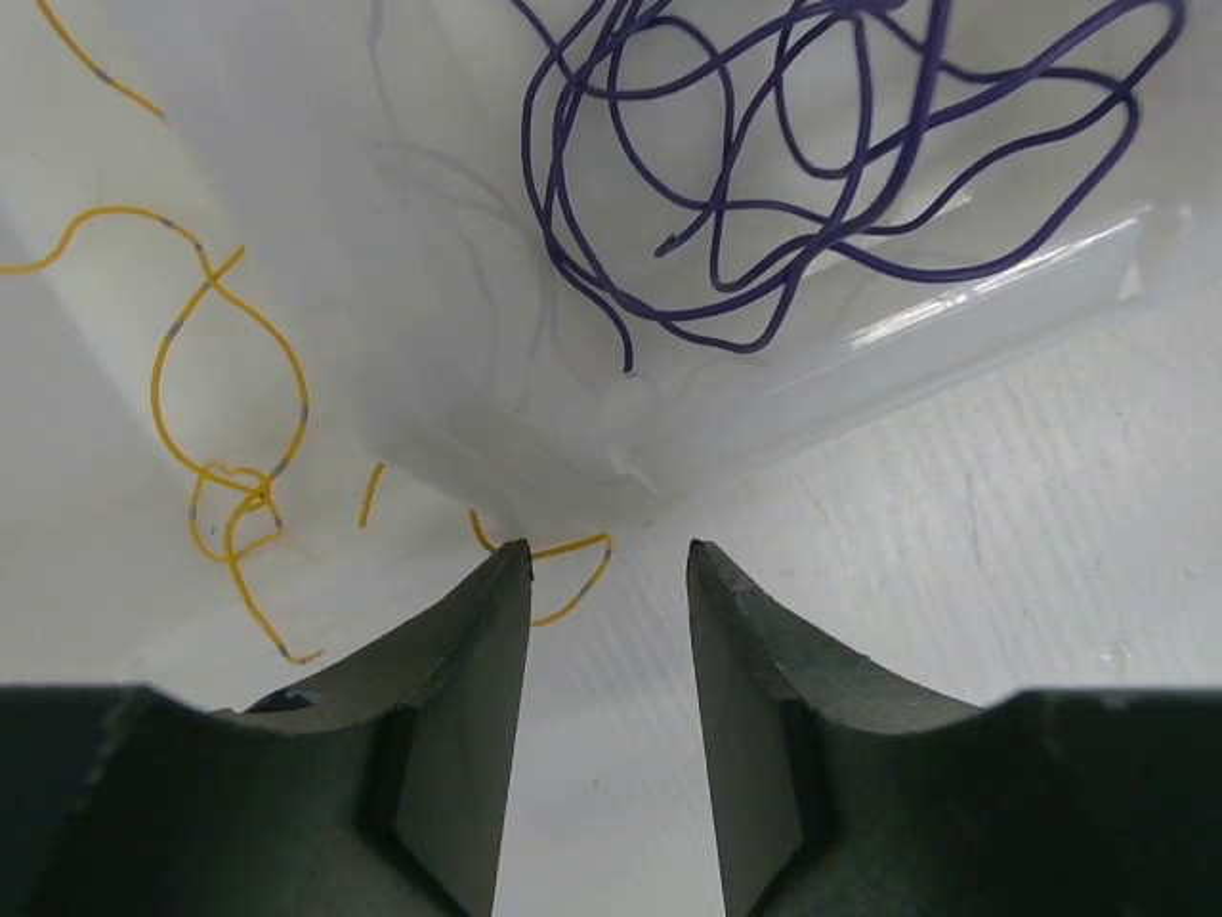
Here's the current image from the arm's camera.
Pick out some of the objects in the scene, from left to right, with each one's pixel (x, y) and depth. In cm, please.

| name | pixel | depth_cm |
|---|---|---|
| clear plastic bin | [363, 153] | 16.8 |
| purple string | [579, 65] | 15.2 |

